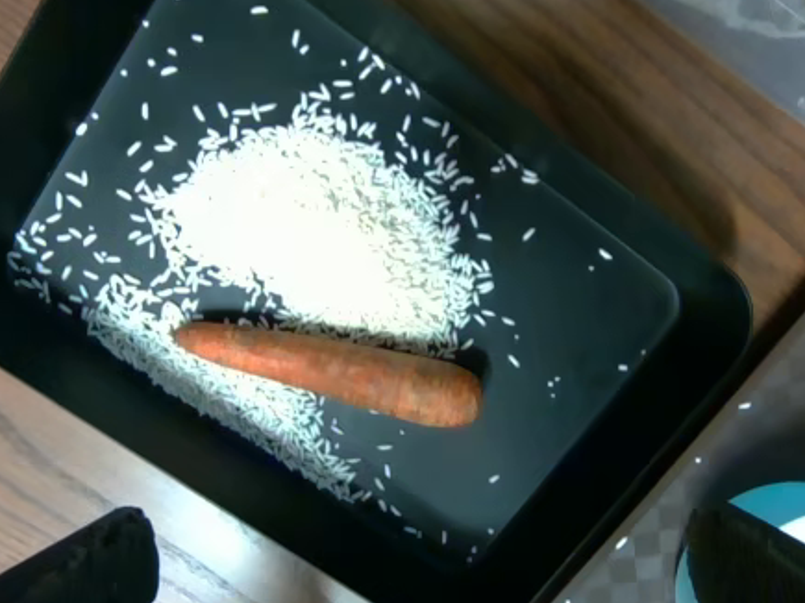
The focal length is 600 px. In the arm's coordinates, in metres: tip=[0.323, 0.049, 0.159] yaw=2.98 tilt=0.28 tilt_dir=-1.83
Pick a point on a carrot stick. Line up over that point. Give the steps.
Carrot stick: pixel (419, 389)
Spot straight below the gripper: (404, 334)
Error right in the image ≈ 0.006 m
Error up in the image ≈ -0.017 m
Image right, in the arm's axes = (cos(yaw), sin(yaw)) = (cos(2.98), sin(2.98)) = (-0.987, 0.161)
Image up, in the arm's axes = (-sin(yaw), cos(yaw)) = (-0.161, -0.987)
Move = error right * image right + error up * image up = 0.006 * (-0.987, 0.161) + (-0.017) * (-0.161, -0.987) = (-0.003, 0.018) m
New position = tip + move = (0.323, 0.049) + (-0.003, 0.018) = (0.320, 0.067) m
Distance to move = sqrt((-0.003)^2 + 0.018^2) = 0.018 m
Lined up before moving (within 0.02 m)? 0.018 < 0.02, so yes
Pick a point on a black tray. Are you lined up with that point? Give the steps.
Black tray: pixel (620, 418)
Spot straight below the gripper: (404, 334)
Error right in the image ≈ 0.094 m
Error up in the image ≈ -0.034 m
Image right, in the arm's axes = (cos(yaw), sin(yaw)) = (cos(2.98), sin(2.98)) = (-0.987, 0.161)
Image up, in the arm's axes = (-sin(yaw), cos(yaw)) = (-0.161, -0.987)
Move = error right * image right + error up * image up = 0.094 * (-0.987, 0.161) + (-0.034) * (-0.161, -0.987) = (-0.087, 0.049) m
New position = tip + move = (0.323, 0.049) + (-0.087, 0.049) = (0.236, 0.098) m
Distance to move = sqrt((-0.087)^2 + 0.049^2) = 0.100 m
Lined up (within 0.02 m)? 0.100 >= 0.02, so no
